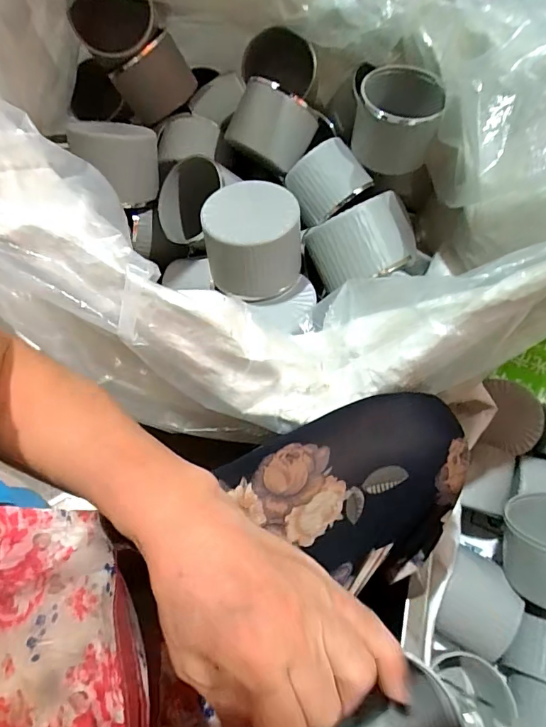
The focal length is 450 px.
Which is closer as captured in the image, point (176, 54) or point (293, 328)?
point (293, 328)

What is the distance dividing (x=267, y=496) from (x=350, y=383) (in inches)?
5.18

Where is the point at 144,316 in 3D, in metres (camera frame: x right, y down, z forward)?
(-0.101, -0.037, 0.352)

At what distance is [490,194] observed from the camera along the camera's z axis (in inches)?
17.91

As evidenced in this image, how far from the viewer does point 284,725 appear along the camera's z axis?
0.605 feet

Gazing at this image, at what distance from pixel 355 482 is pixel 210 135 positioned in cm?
52.0

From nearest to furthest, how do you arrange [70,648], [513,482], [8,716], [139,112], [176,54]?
[8,716] < [70,648] < [513,482] < [176,54] < [139,112]

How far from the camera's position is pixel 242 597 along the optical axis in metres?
0.199

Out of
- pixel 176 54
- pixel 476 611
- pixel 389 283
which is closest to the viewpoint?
pixel 389 283

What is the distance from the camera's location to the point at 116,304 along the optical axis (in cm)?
35.6

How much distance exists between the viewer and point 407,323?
425 millimetres

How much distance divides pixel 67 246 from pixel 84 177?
0.079 m

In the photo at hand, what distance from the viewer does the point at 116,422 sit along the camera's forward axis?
282mm

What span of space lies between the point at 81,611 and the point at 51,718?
0.042 metres

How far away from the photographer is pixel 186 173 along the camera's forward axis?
1.864ft

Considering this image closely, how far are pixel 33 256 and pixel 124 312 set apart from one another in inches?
2.87

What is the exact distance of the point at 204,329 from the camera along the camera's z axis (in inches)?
14.38

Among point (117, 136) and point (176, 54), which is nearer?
point (117, 136)

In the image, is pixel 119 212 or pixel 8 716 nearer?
pixel 8 716

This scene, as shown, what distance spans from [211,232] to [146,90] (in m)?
0.521

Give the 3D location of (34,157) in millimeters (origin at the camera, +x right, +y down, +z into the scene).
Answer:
(-189, -163, 355)

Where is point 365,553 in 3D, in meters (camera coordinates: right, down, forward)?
(0.068, 0.141, 0.332)

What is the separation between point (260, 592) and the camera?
0.203m
